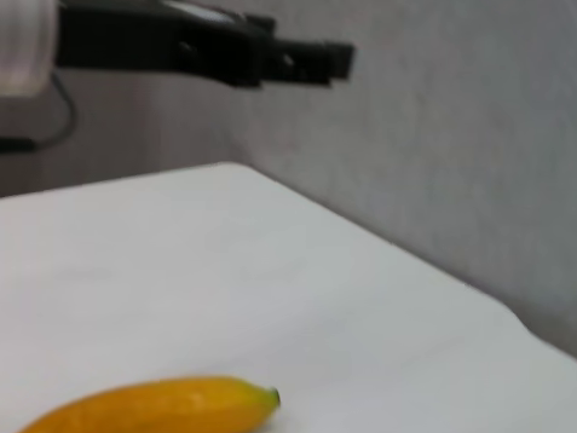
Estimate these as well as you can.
So how far away from us is the surface at (328, 231) in this picture? Roughly is fine. Use a full sentence.
Answer: From the lens, the surface at (328, 231) is about 75 cm away.
I'd like to know which is nearer the camera: the banana seen at (127, 426) or the surface at (348, 116). Use a full sentence.
Answer: Of the banana seen at (127, 426) and the surface at (348, 116), nearest the camera position is the banana seen at (127, 426).
Need depth of the surface at (64, 306) from the camera. Roughly is fine. Use a full sentence.
Answer: The surface at (64, 306) appears at a camera distance of 58 cm.
Of the surface at (136, 168) and the surface at (376, 346), is the latter farther from the camera?
Answer: no
Please tell me the depth of the surface at (431, 379) as seen from the camera. Roughly is fine. Use a full sentence.
Answer: The camera is separated from the surface at (431, 379) by 54 cm.
